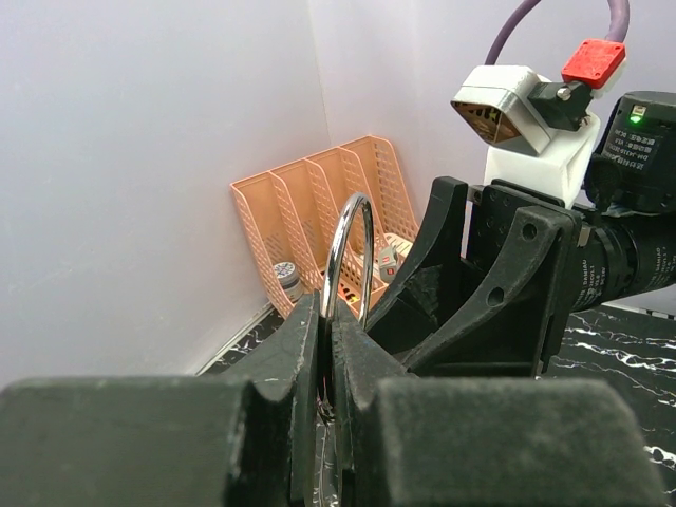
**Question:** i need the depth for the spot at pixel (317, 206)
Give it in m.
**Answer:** 0.891 m

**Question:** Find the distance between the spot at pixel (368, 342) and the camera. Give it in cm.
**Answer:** 9.9 cm

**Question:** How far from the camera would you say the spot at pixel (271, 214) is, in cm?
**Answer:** 85.0 cm

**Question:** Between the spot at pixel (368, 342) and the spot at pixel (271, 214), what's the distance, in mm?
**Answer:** 770 mm

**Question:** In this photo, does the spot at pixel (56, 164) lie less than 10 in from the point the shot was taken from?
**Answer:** No

